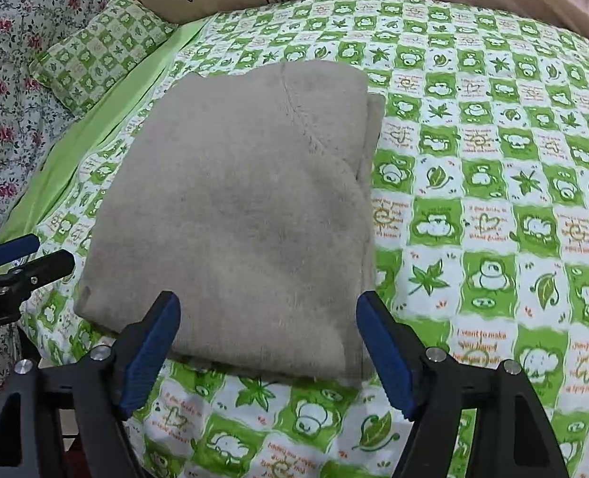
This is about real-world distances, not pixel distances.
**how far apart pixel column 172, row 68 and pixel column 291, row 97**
Approximately 360 mm

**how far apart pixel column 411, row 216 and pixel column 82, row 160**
Approximately 470 mm

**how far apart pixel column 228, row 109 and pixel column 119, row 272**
Approximately 167 mm

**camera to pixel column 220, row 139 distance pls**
Approximately 214 mm

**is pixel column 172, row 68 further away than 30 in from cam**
No

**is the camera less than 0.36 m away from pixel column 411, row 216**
Yes

